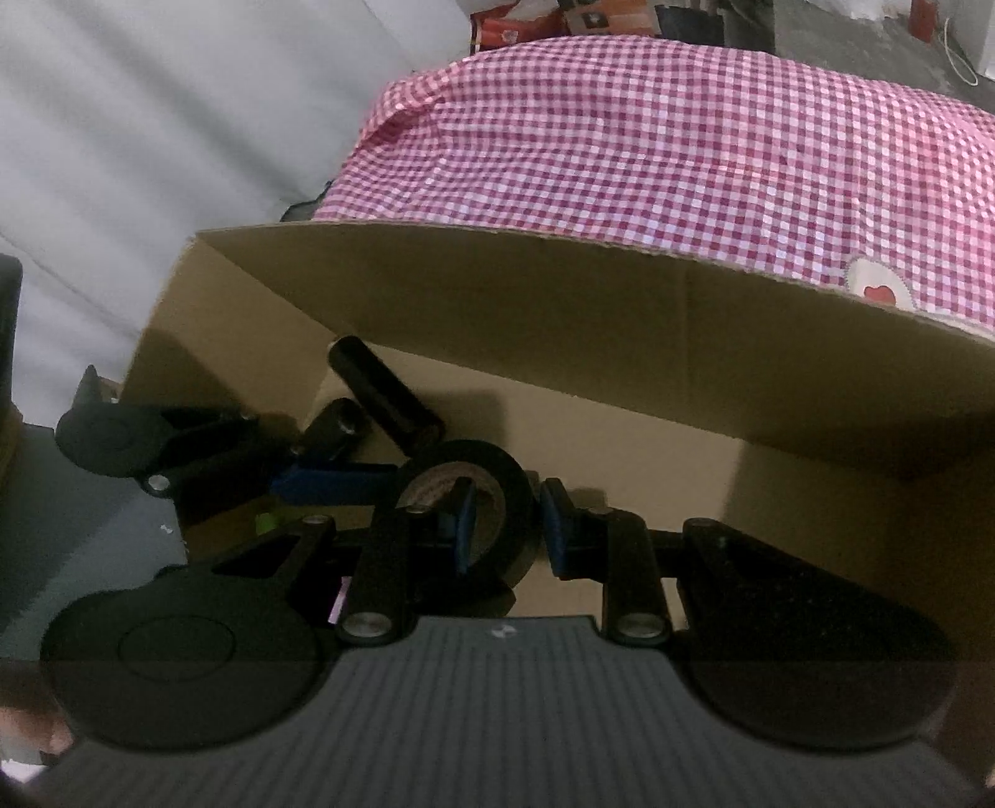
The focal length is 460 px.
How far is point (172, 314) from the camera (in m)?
0.170
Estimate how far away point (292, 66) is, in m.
0.848
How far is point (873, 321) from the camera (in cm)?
6.8
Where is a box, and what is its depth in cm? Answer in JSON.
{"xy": [827, 422], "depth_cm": 11.7}
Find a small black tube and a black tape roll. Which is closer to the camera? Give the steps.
Small black tube: at (392, 405), depth ~ 21.0 cm
Black tape roll: at (502, 548), depth ~ 13.4 cm
Compare the depths: 13.4 < 21.0
Closer to the camera: black tape roll
